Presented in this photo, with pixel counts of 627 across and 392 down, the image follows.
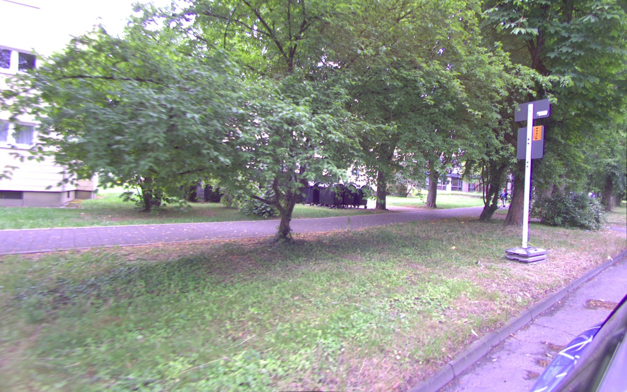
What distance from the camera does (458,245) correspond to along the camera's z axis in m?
7.54

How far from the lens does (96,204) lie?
1380 centimetres

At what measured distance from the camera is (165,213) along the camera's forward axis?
11.8m

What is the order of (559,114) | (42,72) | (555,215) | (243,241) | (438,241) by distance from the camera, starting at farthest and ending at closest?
(555,215)
(559,114)
(438,241)
(243,241)
(42,72)

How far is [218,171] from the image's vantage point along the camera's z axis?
362 centimetres

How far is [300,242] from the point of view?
709cm

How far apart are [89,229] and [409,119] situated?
24.0 feet

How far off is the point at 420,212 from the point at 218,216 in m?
10.9

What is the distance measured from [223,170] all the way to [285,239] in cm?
356

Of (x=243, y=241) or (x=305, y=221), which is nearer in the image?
(x=243, y=241)

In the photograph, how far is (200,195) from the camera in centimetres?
594

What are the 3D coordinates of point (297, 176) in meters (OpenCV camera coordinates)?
(-0.14, -0.19, 3.95)

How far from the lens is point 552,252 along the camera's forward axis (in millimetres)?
6973

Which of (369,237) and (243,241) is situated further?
(369,237)

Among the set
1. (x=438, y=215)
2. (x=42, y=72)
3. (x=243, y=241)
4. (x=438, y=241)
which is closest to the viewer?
(x=42, y=72)

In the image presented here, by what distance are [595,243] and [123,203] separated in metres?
17.1

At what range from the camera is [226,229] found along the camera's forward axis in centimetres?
842

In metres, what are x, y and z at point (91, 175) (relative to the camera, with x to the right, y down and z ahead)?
(-2.48, -0.18, 3.69)

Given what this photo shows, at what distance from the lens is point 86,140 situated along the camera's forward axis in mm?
2818

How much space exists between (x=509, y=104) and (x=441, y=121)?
1.20m

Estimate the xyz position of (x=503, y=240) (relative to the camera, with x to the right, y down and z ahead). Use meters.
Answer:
(4.93, 1.18, 8.23)

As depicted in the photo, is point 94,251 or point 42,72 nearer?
point 42,72

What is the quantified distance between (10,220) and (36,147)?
769 cm
